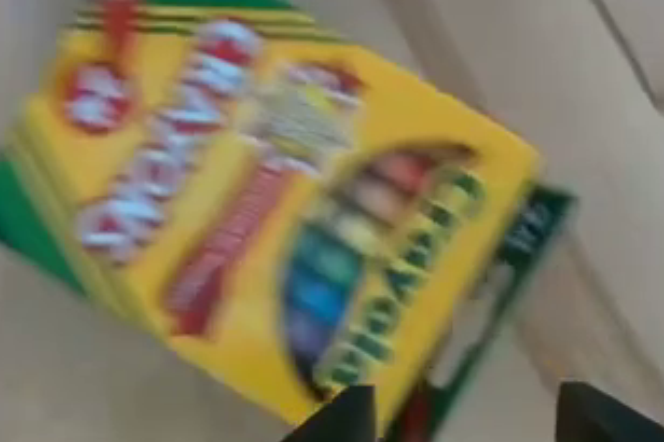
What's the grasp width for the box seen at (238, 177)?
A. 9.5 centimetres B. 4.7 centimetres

A.

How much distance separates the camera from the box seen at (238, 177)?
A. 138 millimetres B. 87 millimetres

A.

